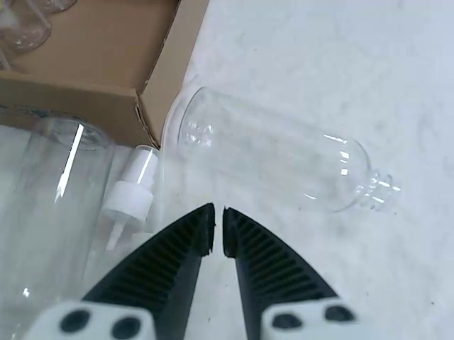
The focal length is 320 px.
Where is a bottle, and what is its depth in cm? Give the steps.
Pixel: (254, 145)
Endpoints: (182, 121), (392, 194)
Size in pixels = sqrt((392 - 182)^2 + (194 - 121)^2) = 222 px
True size: about 13.2 cm
Distance = focal length * true size / size in pixels = 320 * 13.2 / 222 = 19.0 cm
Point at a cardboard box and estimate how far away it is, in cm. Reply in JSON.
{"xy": [109, 66], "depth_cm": 23.3}
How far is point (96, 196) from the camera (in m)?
0.182
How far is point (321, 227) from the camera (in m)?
0.175
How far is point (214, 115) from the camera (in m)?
0.205
